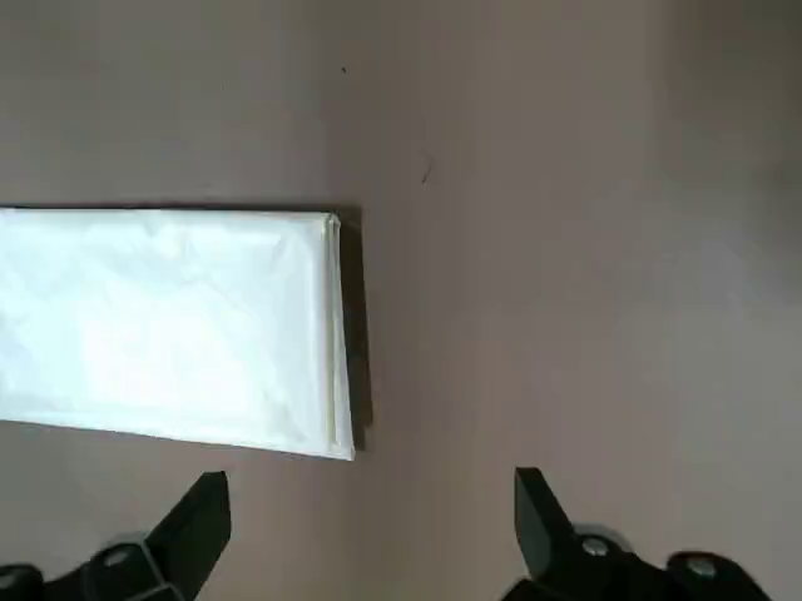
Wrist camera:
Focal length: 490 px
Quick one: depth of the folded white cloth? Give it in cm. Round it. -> 46 cm
